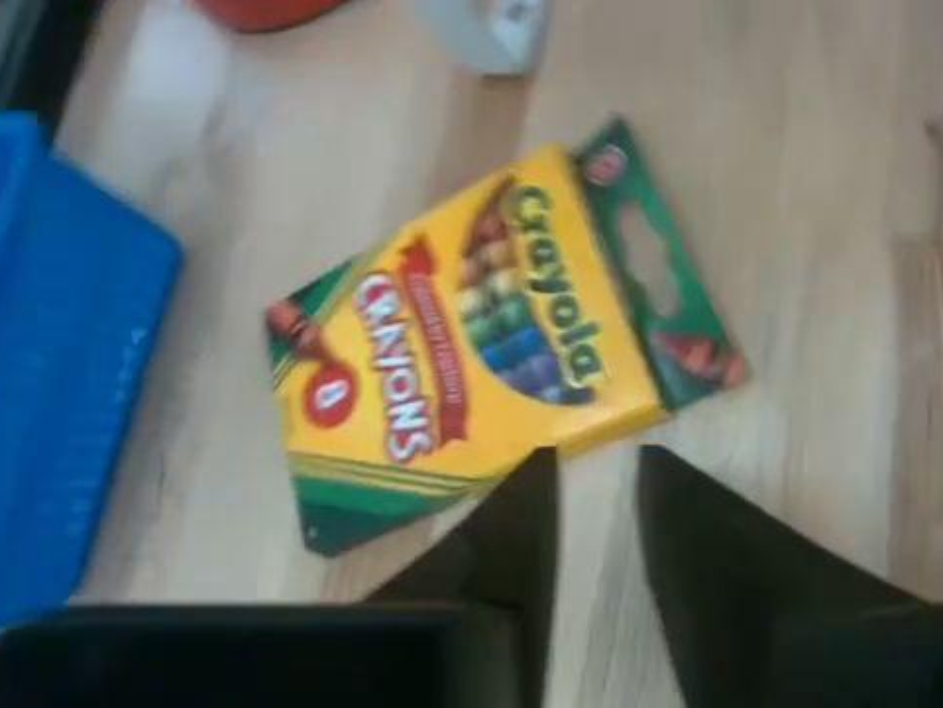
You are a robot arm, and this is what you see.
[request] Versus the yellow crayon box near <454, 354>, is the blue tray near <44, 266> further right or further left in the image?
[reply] left
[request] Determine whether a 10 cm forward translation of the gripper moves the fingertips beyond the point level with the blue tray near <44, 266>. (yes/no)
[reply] Yes
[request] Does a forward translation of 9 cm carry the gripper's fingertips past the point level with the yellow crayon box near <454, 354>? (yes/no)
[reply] Yes
